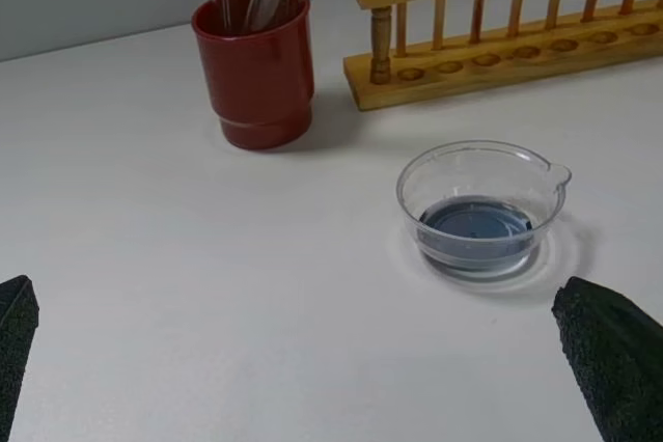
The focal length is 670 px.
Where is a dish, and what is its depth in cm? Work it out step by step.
Position in the image: (481, 156)
Opposite edges: (402, 170), (543, 236)
Span in pixels = sqrt((543 - 402)^2 + (236 - 170)^2) = 156 px
Physical span ≈ 8.9 cm
Distance = focal length * physical span / span in pixels = 670 * 8.9 / 156 = 38.2 cm
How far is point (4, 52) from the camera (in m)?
0.678
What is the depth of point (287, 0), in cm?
46.9
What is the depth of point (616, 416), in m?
0.102
